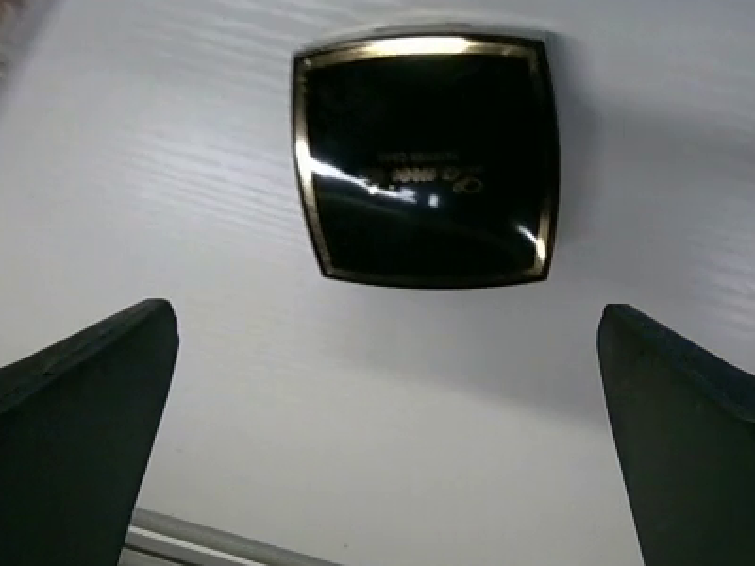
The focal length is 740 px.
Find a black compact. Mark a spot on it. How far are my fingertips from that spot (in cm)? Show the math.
Where the fingertips would meet: at (384, 318), depth ≈ 14.9 cm
Black compact: at (427, 138), depth ≈ 17.8 cm
Ahead = object depth - fingertip depth = 17.8 - 14.9 = 2.9 cm
Right of the fingertips ≈ 0.9 cm
Down from the fingertips ≈ -3.9 cm
Distance = sqrt(ahead^2 + right^2 + down^2) = sqrt(2.9^2 + 0.9^2 + (-3.9)^2) = 4.9 cm
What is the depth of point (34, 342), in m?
0.255
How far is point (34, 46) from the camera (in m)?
0.211
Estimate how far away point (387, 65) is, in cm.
17.5
